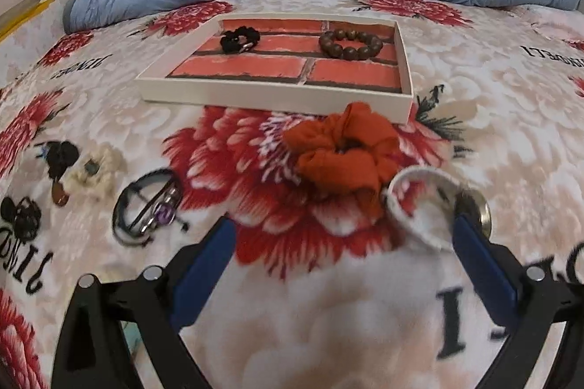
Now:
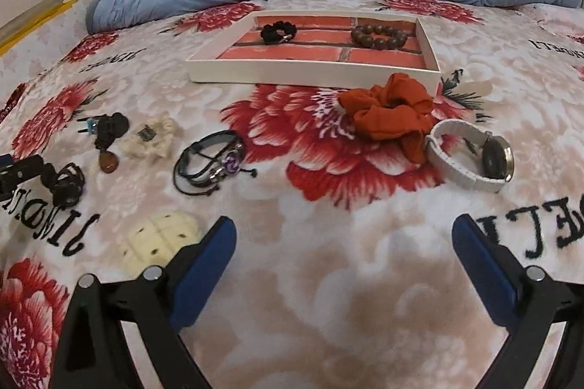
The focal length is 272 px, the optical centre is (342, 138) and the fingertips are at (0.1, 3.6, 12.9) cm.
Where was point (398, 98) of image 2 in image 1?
[353, 138]
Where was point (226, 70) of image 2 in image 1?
[175, 90]
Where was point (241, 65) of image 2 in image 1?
[188, 85]
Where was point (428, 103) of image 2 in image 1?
[392, 141]
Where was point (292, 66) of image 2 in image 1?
[240, 88]
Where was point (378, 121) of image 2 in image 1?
[324, 171]
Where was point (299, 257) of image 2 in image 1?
[227, 330]
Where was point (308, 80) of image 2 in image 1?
[259, 103]
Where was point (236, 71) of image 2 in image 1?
[184, 91]
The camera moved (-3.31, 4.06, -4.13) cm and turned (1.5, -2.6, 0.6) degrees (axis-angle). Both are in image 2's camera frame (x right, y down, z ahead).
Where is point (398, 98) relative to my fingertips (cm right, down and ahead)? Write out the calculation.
Match in image 1: (353, 138)
Lens distortion: small
Without the rotation = (353, 138) rotated by (-1.5, 2.6, -0.6) degrees = (365, 145)
Disparity in y = 145 - 98 = 47 px
Pixels from centre = 145 - 138 = 7 px
Depth = (focal length × move down - pixels from centre × move ahead) / disparity = (272 × 4.06 - 7 × (-4.13)) / 47 = (1104.32 - (-28.91)) / 47 = 1133.23 / 47 = 24.1 cm
Right of the camera = (x - centre x) × depth / focal length = (398 - 342) × 24.1 / 272 = 5.0 cm
Down from the camera = (y - centre y) × depth / focal length = (98 - 138) × 24.1 / 272 = -3.5 cm
Offset = (right, down, depth) - fingertips = (5.0, -3.5, 24.1) - (0.1, 3.6, 12.9) = (4.9, -7.1, 11.2) cm
Between the fingers? no
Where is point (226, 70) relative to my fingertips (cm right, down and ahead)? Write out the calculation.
Match in image 1: (175, 90)
Lens distortion: too large to triangulate
Depth by eye ≈ 31.5 cm
Right of the camera ≈ -14.7 cm
Down from the camera ≈ -8.6 cm
Offset = (right, down, depth) - fingertips = (-14.7, -8.6, 31.5) - (0.1, 3.6, 12.9) = (-14.8, -12.2, 18.6) cm
Between the fingers? no
